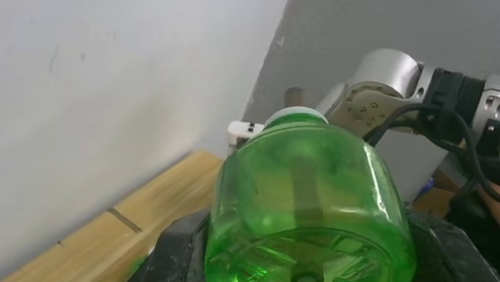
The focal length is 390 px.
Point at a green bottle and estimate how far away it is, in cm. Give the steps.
Location: (310, 248)
Opposite edges: (213, 205), (409, 233)
Span in pixels = sqrt((409 - 213)^2 + (233 - 205)^2) = 198 px
Real span: about 4.2 cm
Depth = focal length * real span / span in pixels = 390 * 4.2 / 198 = 8.3 cm
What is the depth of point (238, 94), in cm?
68.6
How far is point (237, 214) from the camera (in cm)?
8.0
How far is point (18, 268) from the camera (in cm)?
33.8
